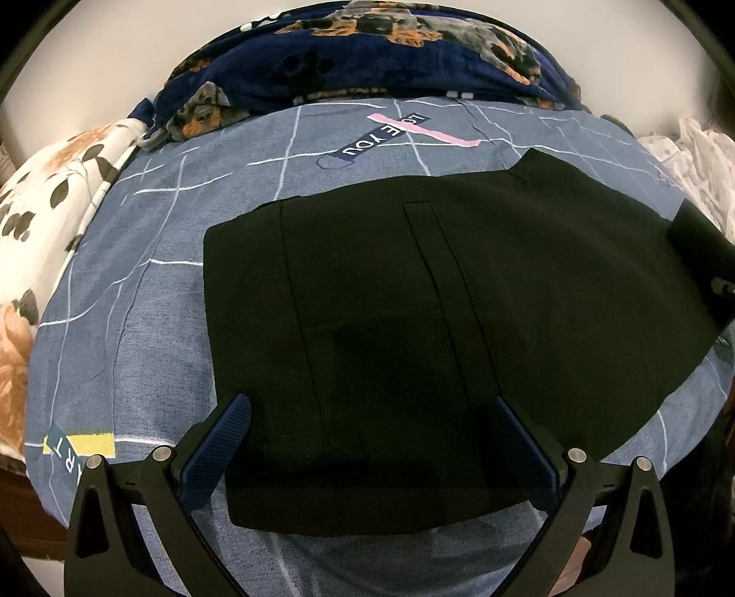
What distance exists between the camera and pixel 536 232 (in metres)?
0.152

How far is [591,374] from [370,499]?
0.419 feet

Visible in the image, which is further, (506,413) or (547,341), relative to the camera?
(547,341)

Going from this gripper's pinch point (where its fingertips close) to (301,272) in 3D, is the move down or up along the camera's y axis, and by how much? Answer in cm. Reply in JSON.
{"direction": "up", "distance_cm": 5.3}

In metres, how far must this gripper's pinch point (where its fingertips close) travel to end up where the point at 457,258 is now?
0.077

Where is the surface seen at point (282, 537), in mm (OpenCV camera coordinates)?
(-39, 102, 93)

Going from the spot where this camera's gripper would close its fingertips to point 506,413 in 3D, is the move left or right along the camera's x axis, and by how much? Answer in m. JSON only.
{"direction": "right", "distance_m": 0.052}

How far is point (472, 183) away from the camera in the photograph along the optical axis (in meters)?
0.165

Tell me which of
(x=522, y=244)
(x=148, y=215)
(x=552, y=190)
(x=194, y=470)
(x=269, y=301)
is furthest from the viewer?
(x=148, y=215)

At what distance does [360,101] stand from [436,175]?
0.199 metres

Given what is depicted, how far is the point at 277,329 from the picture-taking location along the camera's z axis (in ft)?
0.393

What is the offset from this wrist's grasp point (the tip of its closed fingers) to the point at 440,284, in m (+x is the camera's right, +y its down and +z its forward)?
(0.035, -0.047, 0.001)

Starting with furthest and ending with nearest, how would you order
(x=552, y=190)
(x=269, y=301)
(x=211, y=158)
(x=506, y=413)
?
(x=211, y=158)
(x=552, y=190)
(x=269, y=301)
(x=506, y=413)

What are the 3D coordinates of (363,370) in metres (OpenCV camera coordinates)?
(-0.002, 0.025, 0.116)

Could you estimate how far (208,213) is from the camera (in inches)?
7.97

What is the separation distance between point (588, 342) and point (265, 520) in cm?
18.3

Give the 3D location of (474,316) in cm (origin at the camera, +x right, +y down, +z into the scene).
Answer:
(5.0, 0.3, 12.7)

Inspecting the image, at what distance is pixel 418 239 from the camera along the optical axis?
140 millimetres

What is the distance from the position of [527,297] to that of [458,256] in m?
0.043

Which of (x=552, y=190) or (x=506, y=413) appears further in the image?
(x=552, y=190)

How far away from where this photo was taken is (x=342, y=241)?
0.448 ft

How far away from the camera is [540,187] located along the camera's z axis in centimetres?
19.1

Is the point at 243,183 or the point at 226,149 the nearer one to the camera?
the point at 243,183

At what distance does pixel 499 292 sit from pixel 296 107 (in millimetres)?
332

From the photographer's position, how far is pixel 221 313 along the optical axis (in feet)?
0.399

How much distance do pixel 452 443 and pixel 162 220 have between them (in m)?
0.292

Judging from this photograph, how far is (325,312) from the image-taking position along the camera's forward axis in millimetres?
123
